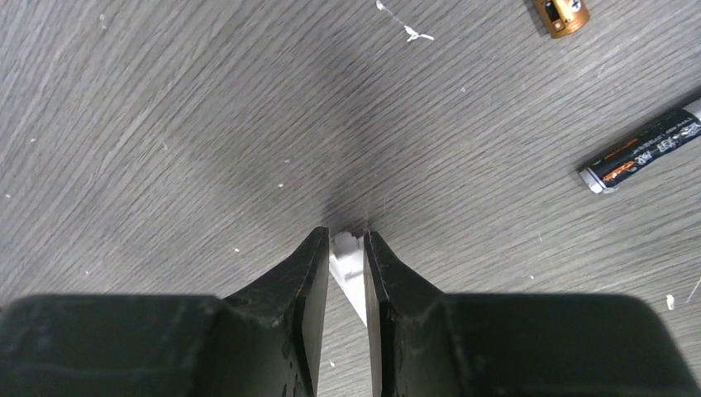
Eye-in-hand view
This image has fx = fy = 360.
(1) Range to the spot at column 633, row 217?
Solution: The camera is 12.8 centimetres from the spot at column 633, row 217.
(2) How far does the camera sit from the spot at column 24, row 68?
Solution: It's about 14.3 centimetres away.
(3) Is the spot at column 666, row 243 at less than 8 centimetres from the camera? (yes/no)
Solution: no
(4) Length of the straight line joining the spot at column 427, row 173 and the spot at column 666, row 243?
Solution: Somewhere around 9.2 centimetres.
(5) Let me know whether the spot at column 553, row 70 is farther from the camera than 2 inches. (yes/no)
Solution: yes
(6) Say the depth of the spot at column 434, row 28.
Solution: Its depth is about 11.1 centimetres.
